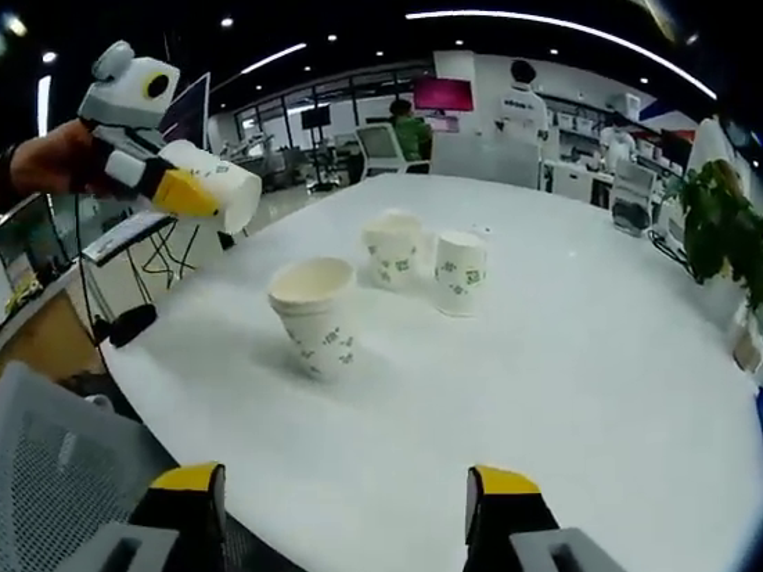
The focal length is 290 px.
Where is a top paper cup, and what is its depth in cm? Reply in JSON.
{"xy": [306, 287], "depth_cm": 24.1}
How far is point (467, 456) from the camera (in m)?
0.190
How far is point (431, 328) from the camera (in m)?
0.309
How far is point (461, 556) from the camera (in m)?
0.132
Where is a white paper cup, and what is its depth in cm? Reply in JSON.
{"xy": [392, 236], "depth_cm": 32.5}
